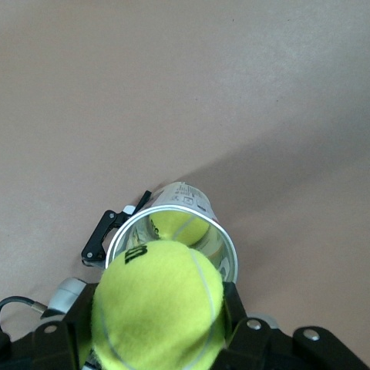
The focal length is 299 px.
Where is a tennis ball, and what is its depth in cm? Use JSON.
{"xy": [157, 302], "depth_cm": 11.7}
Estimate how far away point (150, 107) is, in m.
0.361
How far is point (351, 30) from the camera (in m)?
0.349
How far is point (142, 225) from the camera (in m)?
0.256
